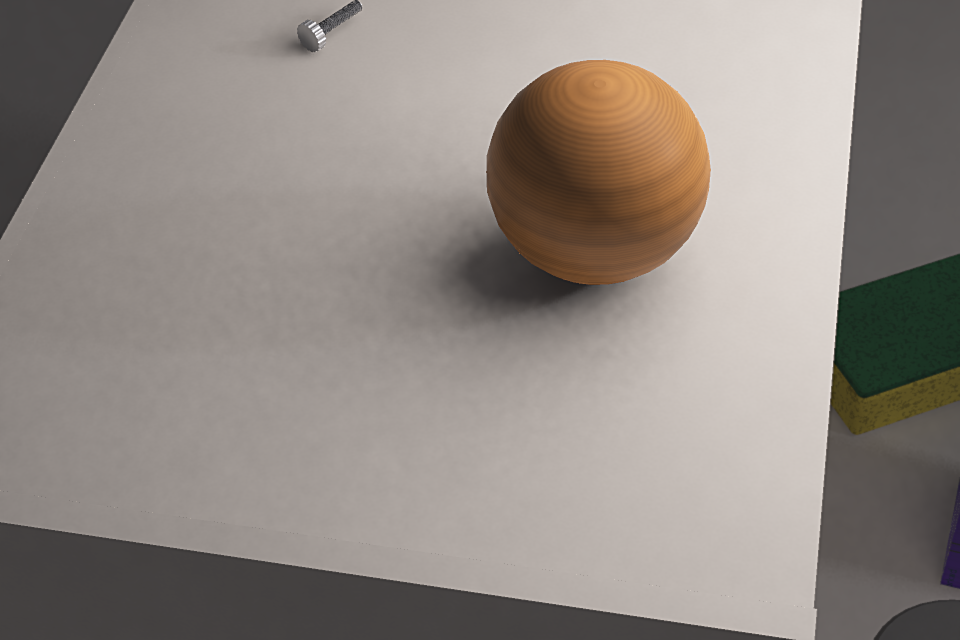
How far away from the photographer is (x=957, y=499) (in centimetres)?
81.4

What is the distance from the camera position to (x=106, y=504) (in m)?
0.310

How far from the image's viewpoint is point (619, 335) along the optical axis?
33.5 centimetres

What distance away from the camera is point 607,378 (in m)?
0.327

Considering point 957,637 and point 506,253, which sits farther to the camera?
point 957,637

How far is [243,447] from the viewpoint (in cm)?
31.8

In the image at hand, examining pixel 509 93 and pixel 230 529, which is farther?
pixel 509 93

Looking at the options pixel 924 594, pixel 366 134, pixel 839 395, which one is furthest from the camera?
pixel 839 395

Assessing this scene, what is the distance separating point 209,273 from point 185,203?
0.022 metres

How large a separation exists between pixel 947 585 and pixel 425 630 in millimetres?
546

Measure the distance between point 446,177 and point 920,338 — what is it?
21.39 inches

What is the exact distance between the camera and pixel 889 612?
791mm

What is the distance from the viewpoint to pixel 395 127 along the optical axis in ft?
1.245

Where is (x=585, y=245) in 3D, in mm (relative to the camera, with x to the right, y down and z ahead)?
(19, -14, 320)

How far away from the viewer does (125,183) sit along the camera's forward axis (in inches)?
14.53

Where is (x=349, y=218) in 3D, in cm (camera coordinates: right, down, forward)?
(-2.7, -2.1, 36.0)

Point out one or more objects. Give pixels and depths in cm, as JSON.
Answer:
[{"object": "bolt", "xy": [318, 31], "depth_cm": 39.4}]

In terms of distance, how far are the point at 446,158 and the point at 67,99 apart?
742 millimetres
